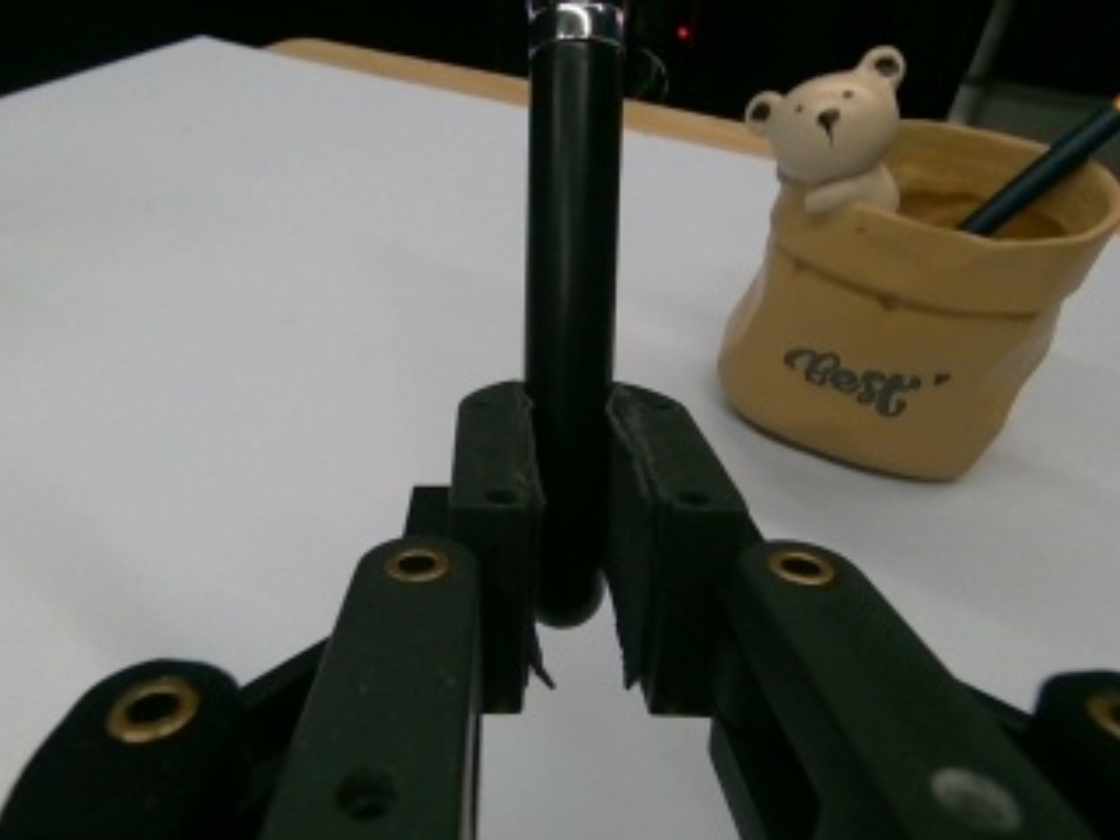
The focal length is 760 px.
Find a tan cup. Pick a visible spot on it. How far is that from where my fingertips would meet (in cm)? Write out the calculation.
Where the fingertips would meet: at (558, 477), depth ≈ 11.2 cm
Tan cup: at (894, 316), depth ≈ 18.6 cm
Ahead = object depth - fingertip depth = 18.6 - 11.2 = 7.4 cm
Right of the fingertips ≈ 8.9 cm
Down from the fingertips ≈ -3.4 cm
Distance = √(ahead² + right² + down²) = √(7.4² + 8.9² + (-3.4)²) = 12.1 cm
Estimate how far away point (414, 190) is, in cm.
37.9
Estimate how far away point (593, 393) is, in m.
0.090
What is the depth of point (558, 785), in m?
0.157
